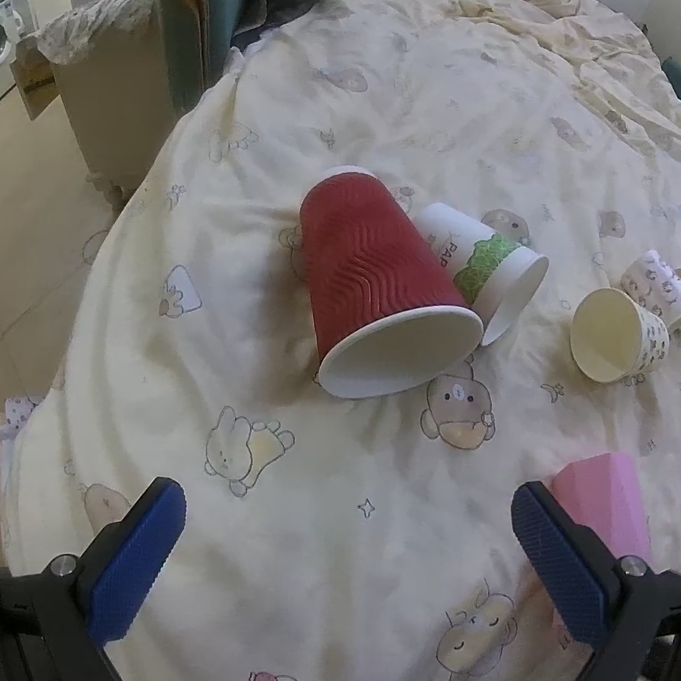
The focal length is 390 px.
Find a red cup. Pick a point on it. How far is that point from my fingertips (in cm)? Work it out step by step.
Where the fingertips would meet: at (346, 473), depth ≈ 13.1 cm
Red cup: at (392, 322), depth ≈ 15.6 cm
Forward = object depth − fingertip depth = 15.6 − 13.1 = 2.5 cm
Right of the fingertips ≈ 1.8 cm
Down from the fingertips ≈ -5.5 cm
Distance = √(forward² + right² + down²) = √(2.5² + 1.8² + (-5.5)²) = 6.3 cm
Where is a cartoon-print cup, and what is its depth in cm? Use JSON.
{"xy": [618, 339], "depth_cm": 22.8}
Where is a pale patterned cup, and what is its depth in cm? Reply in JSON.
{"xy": [649, 279], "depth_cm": 26.3}
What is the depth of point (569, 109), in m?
0.434
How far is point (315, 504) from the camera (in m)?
0.179
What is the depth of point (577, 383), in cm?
25.6
